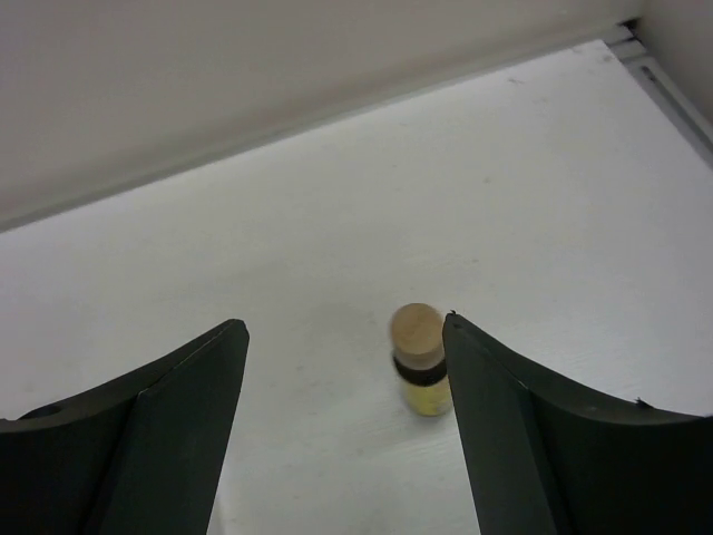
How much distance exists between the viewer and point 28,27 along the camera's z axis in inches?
14.62

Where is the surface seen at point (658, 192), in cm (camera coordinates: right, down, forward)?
(27.3, -7.2, 39.3)

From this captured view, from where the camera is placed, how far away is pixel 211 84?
459mm

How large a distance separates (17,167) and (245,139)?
260mm

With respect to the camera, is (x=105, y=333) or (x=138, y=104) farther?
(x=138, y=104)

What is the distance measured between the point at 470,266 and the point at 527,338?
0.08 metres

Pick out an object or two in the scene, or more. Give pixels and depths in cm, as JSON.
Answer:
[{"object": "back wall", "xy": [280, 67], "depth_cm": 45.9}]

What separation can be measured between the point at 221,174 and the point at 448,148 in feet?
0.84

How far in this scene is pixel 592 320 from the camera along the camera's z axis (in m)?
0.35

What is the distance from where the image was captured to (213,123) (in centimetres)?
50.2

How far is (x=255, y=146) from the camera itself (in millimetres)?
511

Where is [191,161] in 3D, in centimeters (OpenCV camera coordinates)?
(-19.9, -13.1, 51.9)

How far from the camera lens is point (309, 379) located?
37.4 centimetres

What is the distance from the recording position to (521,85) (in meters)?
0.48

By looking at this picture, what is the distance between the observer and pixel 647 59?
0.47 m

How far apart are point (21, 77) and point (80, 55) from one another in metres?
0.06

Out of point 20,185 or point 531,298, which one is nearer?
point 531,298

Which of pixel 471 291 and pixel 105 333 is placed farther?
pixel 105 333
